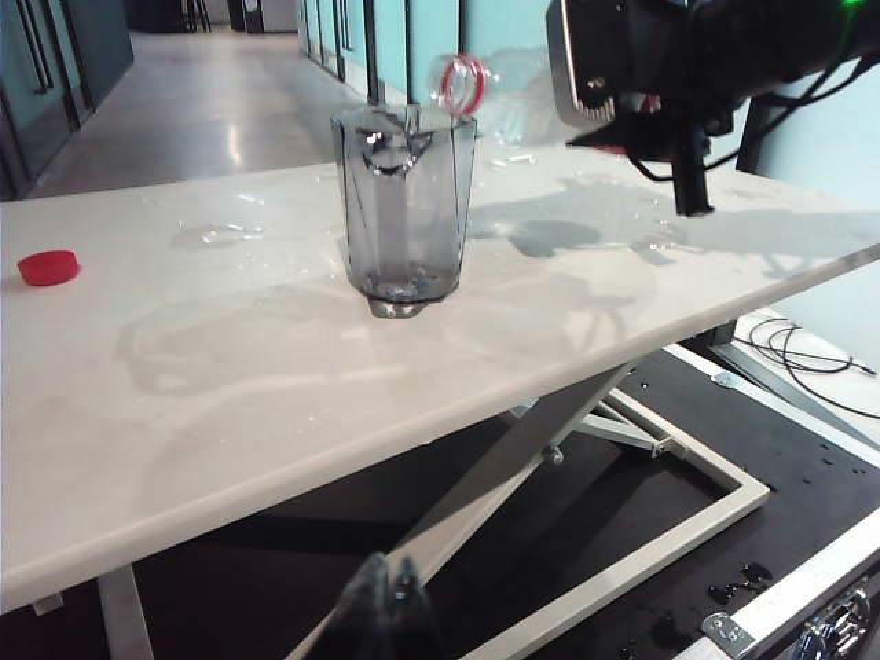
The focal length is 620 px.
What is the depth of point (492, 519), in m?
0.62
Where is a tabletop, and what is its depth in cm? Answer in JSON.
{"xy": [220, 234], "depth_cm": 47.7}
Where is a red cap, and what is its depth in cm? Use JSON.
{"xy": [48, 268], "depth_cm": 39.3}
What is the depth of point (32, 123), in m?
3.29
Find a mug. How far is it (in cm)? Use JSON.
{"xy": [403, 206], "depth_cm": 33.4}
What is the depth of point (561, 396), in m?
0.51
